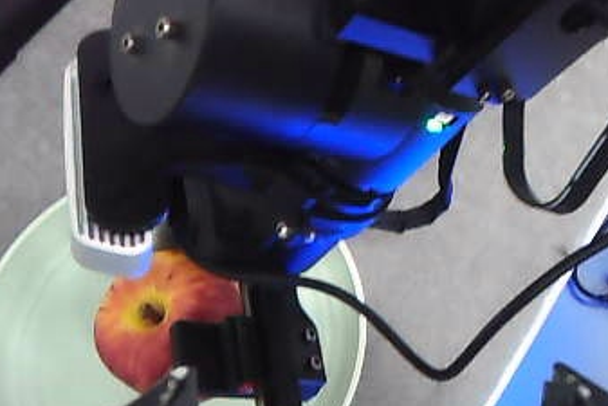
Would pulling the apple near (136, 313) to the left bring it closer to the centre of the photo? Answer: no
From the camera's view, which way would the apple near (136, 313) have to be slid to move it away from the gripper, right or left? Answer: left
